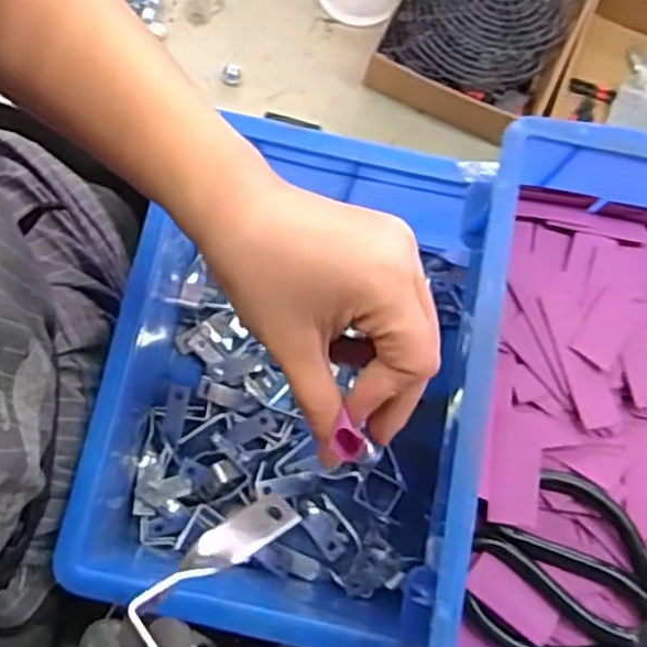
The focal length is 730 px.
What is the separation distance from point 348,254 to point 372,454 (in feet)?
0.99

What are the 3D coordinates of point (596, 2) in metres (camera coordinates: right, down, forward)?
(0.257, -0.309, 0.715)

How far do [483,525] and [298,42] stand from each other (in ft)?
1.69

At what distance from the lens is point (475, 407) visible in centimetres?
40.9

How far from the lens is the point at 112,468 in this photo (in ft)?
1.71

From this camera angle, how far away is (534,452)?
0.41 m

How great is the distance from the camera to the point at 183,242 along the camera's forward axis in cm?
54.6

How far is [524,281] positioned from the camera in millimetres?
427

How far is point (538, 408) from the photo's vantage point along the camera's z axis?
41.9cm

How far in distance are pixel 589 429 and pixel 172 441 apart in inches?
11.05

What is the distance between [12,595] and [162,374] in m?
0.20

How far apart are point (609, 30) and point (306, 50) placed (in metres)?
0.30

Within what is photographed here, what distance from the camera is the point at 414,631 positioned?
1.382ft

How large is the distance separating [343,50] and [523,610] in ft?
1.75

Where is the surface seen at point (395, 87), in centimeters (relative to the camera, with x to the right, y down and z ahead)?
(6.5, -22.6, 69.5)

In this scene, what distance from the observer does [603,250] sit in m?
0.44

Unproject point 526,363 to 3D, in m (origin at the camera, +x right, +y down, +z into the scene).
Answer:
(0.109, 0.021, 0.420)

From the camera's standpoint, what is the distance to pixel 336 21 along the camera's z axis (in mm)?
724
